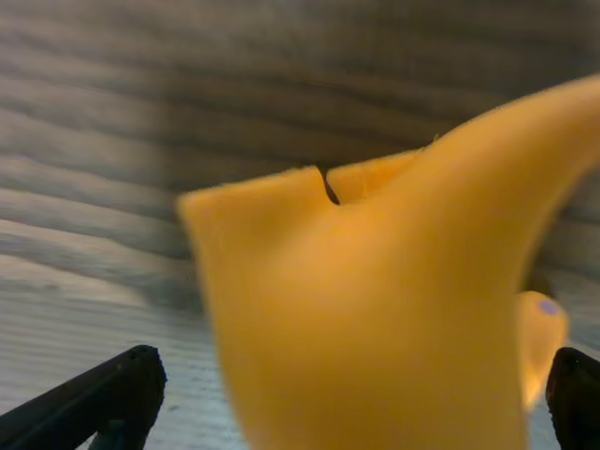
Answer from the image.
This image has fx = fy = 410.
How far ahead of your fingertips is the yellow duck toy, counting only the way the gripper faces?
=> 1.7 centimeters.
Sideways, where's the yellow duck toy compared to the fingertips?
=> 1.1 centimeters to the right.
